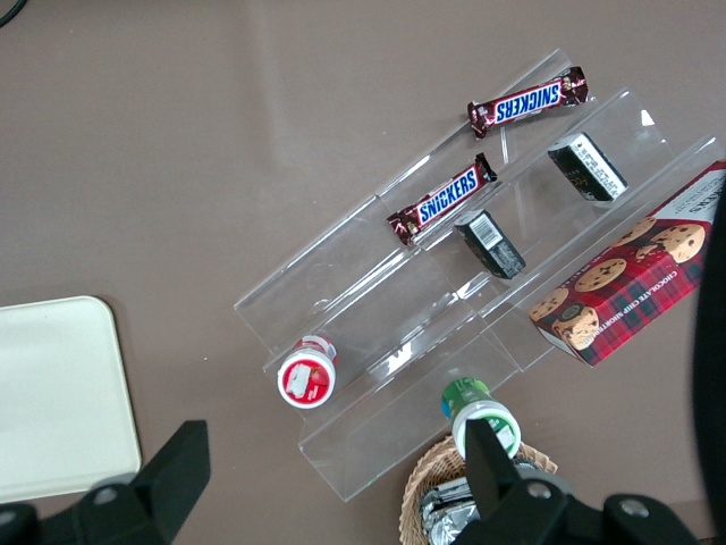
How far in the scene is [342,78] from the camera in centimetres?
56.4

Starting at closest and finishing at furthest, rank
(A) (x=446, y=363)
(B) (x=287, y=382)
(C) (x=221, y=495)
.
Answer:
(B) (x=287, y=382) → (A) (x=446, y=363) → (C) (x=221, y=495)

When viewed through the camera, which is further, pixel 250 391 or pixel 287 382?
pixel 250 391

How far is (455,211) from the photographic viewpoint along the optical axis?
0.525 metres

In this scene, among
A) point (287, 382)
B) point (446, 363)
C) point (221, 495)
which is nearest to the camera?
point (287, 382)

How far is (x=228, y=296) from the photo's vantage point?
0.583 m

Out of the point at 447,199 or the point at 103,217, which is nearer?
the point at 447,199

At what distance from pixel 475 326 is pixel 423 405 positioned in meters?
0.111

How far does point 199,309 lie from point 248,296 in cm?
6.8

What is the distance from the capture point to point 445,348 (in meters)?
0.520

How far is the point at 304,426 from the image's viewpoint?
0.595 m

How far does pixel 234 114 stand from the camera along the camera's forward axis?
0.566 m

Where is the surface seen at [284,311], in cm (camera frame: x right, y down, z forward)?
(-11.1, 5.5, 58.4)

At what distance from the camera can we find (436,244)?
1.887 feet

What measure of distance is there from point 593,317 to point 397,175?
0.976 ft

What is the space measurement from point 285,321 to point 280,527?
11.14 inches

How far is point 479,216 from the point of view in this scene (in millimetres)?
430

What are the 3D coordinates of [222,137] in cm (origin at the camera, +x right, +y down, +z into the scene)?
(-18.5, -16.5, 56.8)

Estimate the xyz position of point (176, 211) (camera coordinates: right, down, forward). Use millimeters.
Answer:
(-245, -73, 572)

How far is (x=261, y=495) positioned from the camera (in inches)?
23.99

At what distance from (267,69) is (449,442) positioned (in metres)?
0.523

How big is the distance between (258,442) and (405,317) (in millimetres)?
258

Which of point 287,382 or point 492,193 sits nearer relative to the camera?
point 287,382
